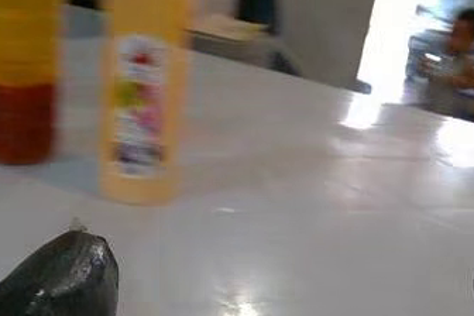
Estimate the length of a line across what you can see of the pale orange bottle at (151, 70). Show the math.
Actual size: about 5.3 cm
Endpoints: (101, 67), (187, 73)
Size in pixels = sqrt((187 - 101)^2 + (73 - 67)^2) = 86 px
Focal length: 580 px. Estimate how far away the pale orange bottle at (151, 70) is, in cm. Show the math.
Depth = focal length * actual size / size in pixels = 580 * 5.3 / 86 = 35.7 cm
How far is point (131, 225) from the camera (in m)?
0.366
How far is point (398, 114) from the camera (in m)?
0.780
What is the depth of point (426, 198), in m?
0.501
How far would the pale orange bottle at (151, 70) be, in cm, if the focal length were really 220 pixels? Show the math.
Depth = focal length * actual size / size in pixels = 220 * 5.3 / 86 = 13.6 cm
